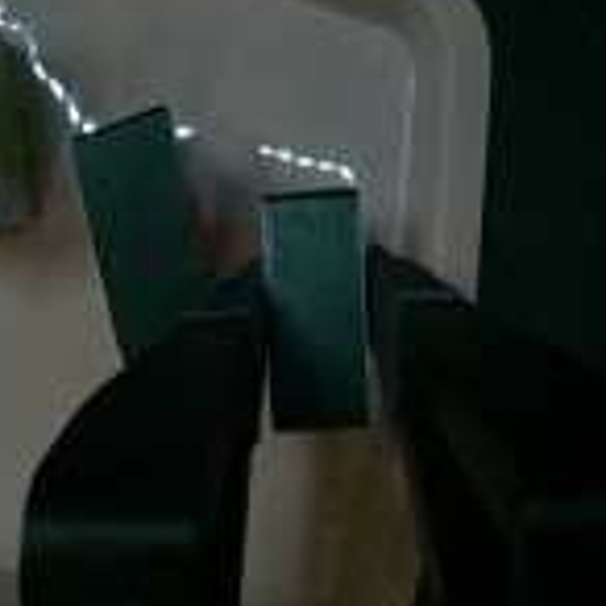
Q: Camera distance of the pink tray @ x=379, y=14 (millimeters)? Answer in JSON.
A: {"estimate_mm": 176}
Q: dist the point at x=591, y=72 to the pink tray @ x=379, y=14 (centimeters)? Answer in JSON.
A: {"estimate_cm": 6.6}
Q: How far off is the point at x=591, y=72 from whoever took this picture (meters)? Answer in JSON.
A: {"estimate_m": 0.189}
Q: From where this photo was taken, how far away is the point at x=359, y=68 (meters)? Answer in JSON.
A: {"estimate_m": 0.178}
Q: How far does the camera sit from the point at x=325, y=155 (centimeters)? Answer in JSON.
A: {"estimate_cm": 17.8}
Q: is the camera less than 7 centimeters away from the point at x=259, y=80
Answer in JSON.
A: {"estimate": false}
